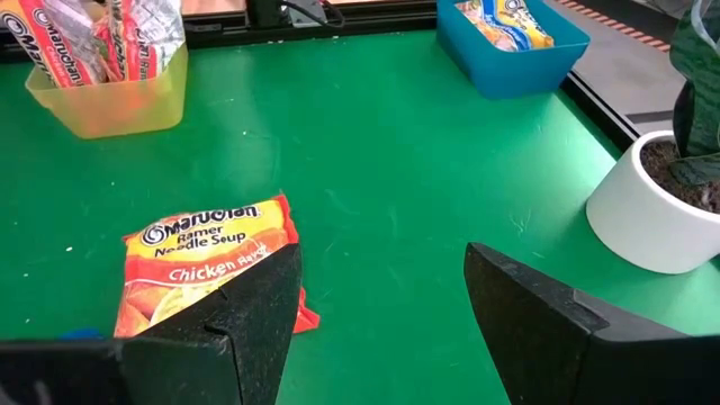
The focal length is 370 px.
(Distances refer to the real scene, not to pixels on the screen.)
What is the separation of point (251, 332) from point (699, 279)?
1.259 feet

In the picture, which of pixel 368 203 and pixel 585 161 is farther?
pixel 585 161

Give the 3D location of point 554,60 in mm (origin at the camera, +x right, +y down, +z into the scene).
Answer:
(226, -164, 420)

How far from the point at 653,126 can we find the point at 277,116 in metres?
2.05

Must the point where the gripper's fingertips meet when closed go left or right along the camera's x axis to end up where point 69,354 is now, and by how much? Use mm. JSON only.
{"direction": "left", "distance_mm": 38}

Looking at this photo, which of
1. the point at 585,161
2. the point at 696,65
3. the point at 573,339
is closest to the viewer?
the point at 573,339

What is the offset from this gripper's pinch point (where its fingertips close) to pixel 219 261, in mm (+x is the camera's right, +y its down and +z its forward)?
(-109, 24, 154)

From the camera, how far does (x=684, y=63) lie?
232mm

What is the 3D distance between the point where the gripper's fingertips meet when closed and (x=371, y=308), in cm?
17.9

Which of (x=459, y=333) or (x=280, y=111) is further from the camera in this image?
(x=280, y=111)

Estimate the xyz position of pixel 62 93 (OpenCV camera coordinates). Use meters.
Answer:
(-0.275, -0.101, 0.339)

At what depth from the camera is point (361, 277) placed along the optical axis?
0.29m

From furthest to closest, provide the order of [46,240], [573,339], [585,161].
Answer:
[585,161] > [46,240] > [573,339]

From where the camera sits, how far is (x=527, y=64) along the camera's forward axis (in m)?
0.42

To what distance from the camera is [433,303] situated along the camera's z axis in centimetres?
28.1

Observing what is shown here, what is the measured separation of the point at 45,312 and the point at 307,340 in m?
0.20

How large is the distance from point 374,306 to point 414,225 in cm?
8.5

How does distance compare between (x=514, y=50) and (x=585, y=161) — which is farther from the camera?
(x=514, y=50)

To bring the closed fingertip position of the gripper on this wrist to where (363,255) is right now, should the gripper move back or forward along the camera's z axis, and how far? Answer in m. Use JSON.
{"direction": "forward", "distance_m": 0.196}

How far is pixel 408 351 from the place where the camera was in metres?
0.26

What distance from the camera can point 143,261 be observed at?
262 millimetres

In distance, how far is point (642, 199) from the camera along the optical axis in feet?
0.90

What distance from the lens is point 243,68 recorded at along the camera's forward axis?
0.48 meters

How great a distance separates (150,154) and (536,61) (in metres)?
0.43

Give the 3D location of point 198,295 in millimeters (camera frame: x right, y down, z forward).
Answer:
(-108, 63, 248)

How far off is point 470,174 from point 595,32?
2712mm

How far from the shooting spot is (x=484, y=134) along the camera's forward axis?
408mm
